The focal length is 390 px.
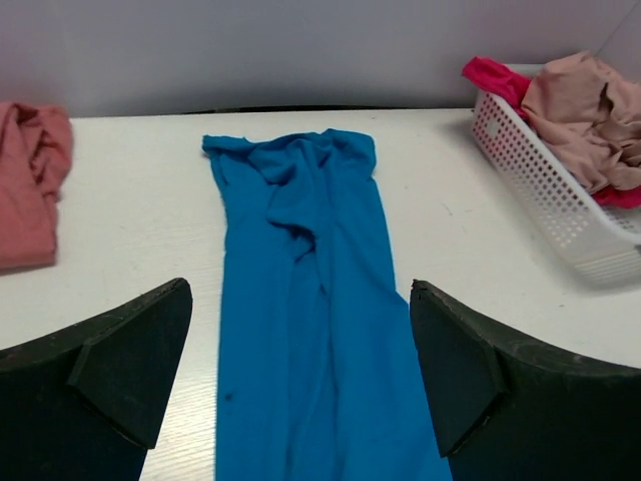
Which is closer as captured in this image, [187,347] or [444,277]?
[187,347]

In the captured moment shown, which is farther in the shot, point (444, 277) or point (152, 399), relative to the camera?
point (444, 277)

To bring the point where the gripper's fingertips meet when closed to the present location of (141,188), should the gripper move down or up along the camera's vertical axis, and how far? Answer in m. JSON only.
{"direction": "up", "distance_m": 0.087}

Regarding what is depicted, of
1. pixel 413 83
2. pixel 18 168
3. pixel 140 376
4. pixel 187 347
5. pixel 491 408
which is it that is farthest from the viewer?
pixel 413 83

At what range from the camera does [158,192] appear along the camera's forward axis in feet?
1.64

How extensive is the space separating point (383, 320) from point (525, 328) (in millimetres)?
186

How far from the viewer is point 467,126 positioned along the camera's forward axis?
69.1cm

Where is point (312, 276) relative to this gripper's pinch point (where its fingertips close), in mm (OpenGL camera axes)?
(6, -20, -309)

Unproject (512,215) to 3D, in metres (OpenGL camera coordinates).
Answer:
(0.298, 0.042, -0.583)

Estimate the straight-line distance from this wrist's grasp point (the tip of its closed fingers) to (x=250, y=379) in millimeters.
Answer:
259

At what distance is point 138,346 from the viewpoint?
0.346ft

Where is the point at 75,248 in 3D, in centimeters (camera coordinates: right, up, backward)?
(-26.6, -0.4, -43.7)

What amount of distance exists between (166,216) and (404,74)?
0.45 m

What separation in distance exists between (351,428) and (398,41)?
0.54m

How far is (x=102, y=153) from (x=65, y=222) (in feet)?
0.39

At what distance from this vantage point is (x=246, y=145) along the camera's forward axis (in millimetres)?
524

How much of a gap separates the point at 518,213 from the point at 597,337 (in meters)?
0.20

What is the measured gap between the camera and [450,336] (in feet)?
0.34

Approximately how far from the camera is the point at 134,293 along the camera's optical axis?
0.42 meters

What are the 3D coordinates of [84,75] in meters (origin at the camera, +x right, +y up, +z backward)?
(-0.307, 0.227, -0.523)

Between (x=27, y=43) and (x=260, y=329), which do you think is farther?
(x=27, y=43)

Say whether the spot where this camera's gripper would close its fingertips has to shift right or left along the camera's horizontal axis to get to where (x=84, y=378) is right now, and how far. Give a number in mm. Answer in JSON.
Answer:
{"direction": "left", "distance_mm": 43}

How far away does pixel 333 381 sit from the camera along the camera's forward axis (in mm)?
393

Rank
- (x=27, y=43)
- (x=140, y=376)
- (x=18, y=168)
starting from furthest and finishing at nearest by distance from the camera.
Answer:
(x=27, y=43)
(x=18, y=168)
(x=140, y=376)

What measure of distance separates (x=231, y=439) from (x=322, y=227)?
248 millimetres

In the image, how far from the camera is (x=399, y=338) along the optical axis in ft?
1.40

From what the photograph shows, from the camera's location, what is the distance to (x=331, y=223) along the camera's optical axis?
0.49 m
